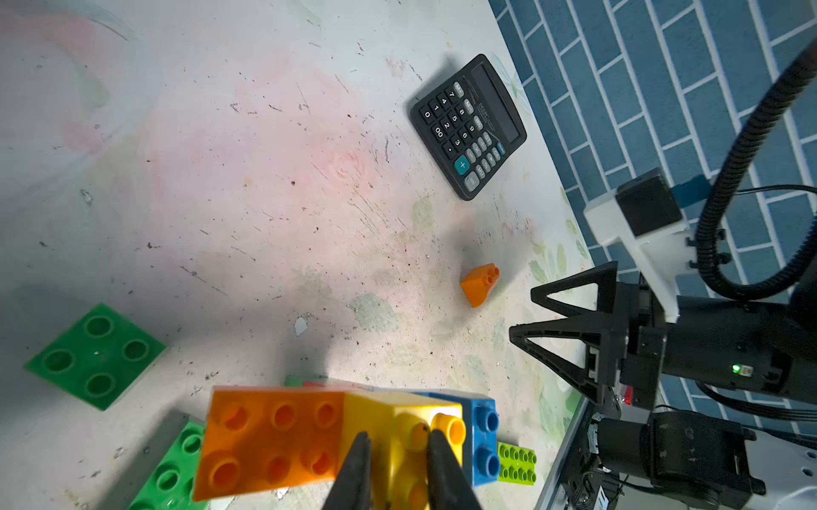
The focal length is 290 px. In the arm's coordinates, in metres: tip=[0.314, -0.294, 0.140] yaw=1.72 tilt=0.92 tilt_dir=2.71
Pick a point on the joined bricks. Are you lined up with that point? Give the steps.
Joined bricks: at (336, 419)
Going straight down, the gripper lands at: (399, 435)
Error right in the image ≈ -0.012 m
Error up in the image ≈ 0.003 m
Image right, in the arm's axes = (cos(yaw), sin(yaw)) = (cos(1.72), sin(1.72)) = (-0.149, 0.989)
Image up, in the arm's axes = (-sin(yaw), cos(yaw)) = (-0.989, -0.149)
Move = error right × image right + error up × image up = -0.012 × (-0.149, 0.989) + 0.003 × (-0.989, -0.149) = (-0.001, -0.012) m
Goal = tip + move = (0.314, -0.294) + (-0.001, -0.012) = (0.313, -0.306) m
Distance to move = √((-0.001)² + (-0.012)²) = 0.012 m
Lined up (within 0.02 m)? 0.012 < 0.02, so yes
